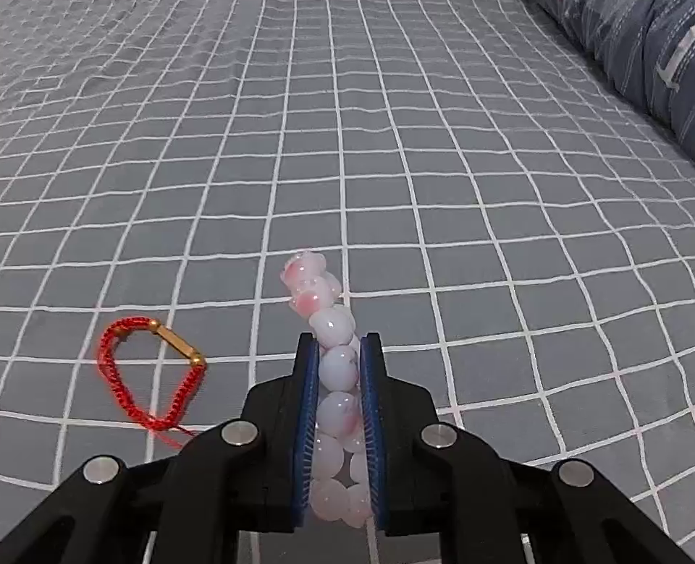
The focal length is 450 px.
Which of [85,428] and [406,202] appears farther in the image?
[406,202]

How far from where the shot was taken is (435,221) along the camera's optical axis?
0.29 meters

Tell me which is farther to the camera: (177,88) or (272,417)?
(177,88)

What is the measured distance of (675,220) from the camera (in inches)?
11.66

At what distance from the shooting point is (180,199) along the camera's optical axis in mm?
301

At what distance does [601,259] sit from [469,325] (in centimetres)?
11.5

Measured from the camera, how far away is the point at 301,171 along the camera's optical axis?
1.081 feet

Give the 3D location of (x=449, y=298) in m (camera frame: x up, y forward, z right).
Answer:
(-0.010, 0.253, 0.059)

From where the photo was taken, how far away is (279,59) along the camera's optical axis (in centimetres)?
46.3

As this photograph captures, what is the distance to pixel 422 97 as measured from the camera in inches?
16.30

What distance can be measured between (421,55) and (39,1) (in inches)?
30.17

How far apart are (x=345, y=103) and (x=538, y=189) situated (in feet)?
0.66

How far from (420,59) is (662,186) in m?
0.31

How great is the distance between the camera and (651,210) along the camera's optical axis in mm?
305

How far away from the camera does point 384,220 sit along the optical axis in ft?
0.96

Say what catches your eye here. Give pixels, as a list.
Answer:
- pale pink bead bracelet (332, 383)

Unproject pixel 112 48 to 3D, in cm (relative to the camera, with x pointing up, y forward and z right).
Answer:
(31.2, 48.6, -32.3)

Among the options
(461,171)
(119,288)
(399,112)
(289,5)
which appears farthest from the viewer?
(289,5)
